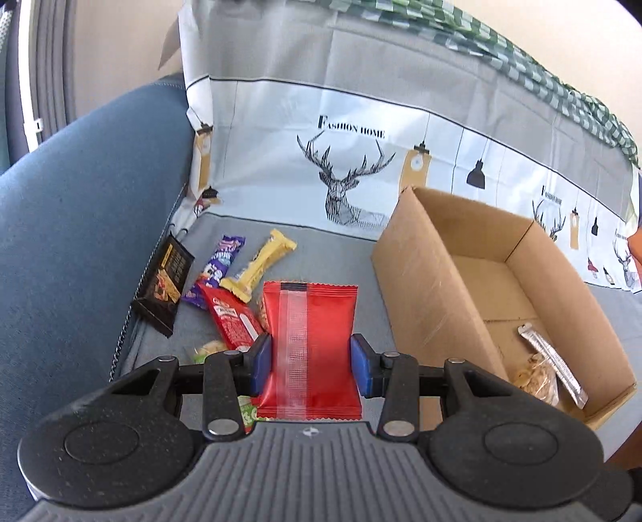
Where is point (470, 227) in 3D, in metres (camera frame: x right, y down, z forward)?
(0.241, -0.064, 0.409)

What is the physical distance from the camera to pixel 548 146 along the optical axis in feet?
1.83

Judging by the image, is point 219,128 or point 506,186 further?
point 506,186

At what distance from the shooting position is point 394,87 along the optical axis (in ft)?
1.58

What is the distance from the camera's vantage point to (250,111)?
1.541ft

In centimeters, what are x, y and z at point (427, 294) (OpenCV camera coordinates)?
(11.6, 2.6, 28.4)

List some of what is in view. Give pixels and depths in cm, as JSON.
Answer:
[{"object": "red packet", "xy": [311, 341], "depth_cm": 14.5}, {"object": "deer-print cloth", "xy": [347, 180], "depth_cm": 53.9}, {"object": "open cardboard box", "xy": [421, 281], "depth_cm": 29.7}, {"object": "red bar", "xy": [233, 321], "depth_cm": 27.1}]

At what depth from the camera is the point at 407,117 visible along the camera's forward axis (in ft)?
1.66

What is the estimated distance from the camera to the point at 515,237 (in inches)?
17.01

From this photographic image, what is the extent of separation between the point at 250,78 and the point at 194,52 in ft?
0.38

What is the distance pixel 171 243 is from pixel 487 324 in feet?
1.38

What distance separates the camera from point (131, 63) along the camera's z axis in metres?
0.52

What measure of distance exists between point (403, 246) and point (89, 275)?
32.3 cm

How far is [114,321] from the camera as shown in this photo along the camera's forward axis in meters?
0.21

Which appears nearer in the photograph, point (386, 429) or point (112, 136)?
point (386, 429)

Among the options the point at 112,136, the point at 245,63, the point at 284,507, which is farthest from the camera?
the point at 245,63

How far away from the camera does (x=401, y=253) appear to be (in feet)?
1.14

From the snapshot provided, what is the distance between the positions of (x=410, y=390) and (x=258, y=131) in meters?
0.51
